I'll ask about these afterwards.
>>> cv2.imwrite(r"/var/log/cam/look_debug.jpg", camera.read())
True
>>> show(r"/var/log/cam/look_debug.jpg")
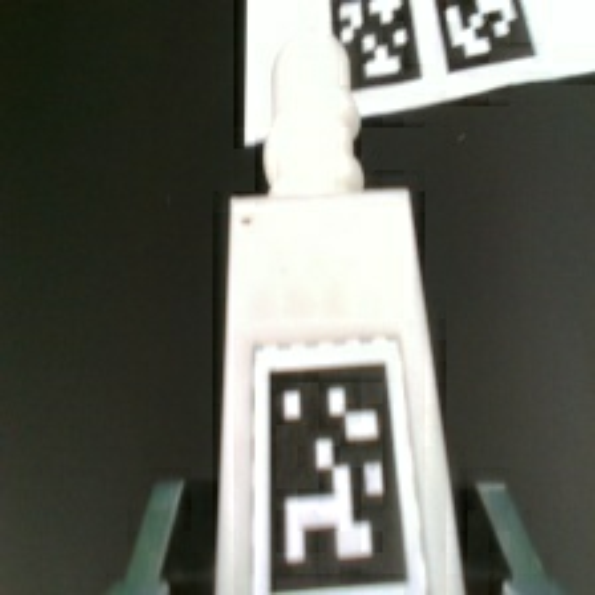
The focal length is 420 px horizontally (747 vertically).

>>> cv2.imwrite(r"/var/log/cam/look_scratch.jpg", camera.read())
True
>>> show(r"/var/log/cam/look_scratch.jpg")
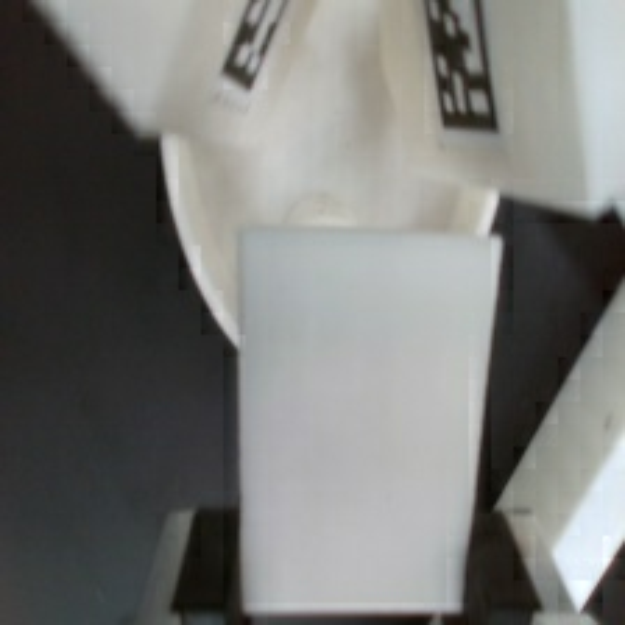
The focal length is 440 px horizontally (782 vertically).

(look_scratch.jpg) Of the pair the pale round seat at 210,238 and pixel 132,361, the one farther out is pixel 132,361.
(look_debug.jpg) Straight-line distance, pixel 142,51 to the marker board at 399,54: 160 mm.
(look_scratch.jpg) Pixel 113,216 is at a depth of 157 mm.
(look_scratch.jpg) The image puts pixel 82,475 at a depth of 174 mm.
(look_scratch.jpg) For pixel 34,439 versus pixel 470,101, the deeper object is pixel 34,439.
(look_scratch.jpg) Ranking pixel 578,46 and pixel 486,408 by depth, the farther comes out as pixel 486,408.
